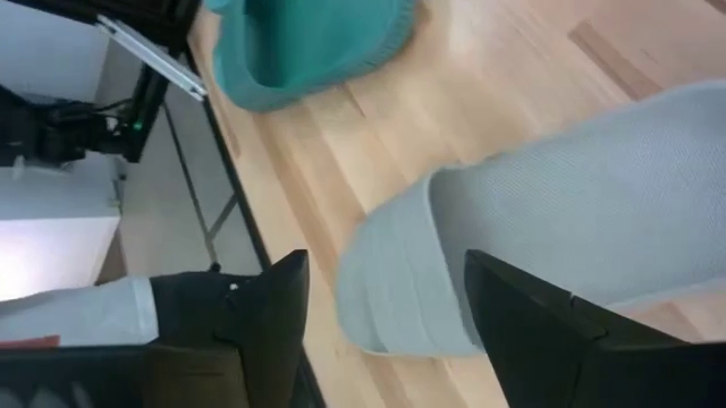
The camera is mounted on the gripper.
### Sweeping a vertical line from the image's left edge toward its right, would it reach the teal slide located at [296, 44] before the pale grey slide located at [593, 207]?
yes

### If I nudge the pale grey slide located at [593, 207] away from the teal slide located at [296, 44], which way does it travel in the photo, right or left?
right

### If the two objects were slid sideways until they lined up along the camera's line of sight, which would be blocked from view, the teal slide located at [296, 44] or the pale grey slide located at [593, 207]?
the teal slide

